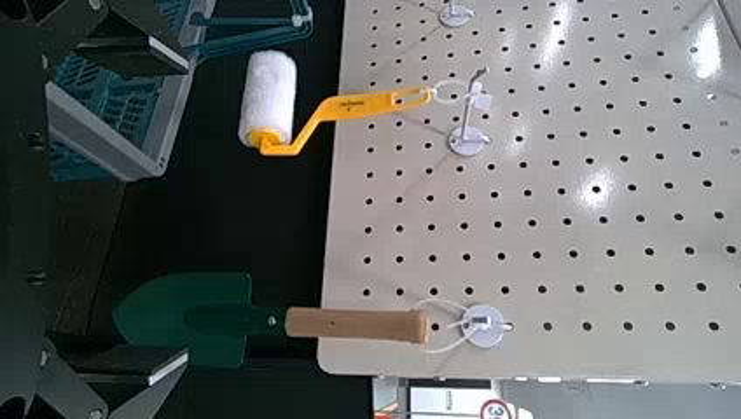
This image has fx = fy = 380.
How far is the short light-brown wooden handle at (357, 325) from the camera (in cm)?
23.7
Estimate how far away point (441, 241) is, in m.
0.334
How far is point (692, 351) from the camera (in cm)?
27.0
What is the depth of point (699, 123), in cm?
33.7
